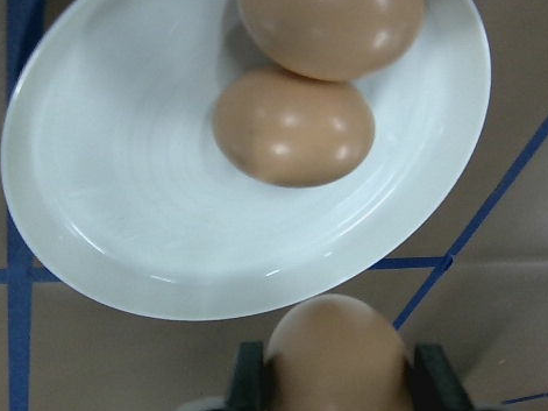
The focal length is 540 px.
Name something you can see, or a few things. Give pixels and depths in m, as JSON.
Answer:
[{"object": "smooth brown egg", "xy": [339, 383], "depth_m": 0.136}]

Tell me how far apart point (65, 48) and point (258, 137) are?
2.48 inches

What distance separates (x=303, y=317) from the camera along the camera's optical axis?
151mm

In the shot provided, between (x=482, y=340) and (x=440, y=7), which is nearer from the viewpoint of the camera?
(x=440, y=7)

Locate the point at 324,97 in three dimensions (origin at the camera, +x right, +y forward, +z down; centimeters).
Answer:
(1.6, 17.3, -3.5)

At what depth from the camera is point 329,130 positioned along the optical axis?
174 millimetres

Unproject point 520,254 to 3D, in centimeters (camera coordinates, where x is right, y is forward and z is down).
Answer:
(16.4, 35.4, 3.3)

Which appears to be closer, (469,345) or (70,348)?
(70,348)

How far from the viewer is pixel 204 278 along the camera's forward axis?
25.8 cm

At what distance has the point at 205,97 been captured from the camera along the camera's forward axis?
19.2cm

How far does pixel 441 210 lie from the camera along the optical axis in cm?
29.2

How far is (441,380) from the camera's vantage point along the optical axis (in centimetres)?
12.7

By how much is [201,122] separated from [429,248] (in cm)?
17.6

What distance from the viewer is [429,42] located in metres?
0.20

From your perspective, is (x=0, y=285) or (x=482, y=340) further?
(x=482, y=340)

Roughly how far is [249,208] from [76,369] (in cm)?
14.4

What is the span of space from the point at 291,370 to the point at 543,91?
0.619 ft

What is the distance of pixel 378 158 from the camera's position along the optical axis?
0.786 feet
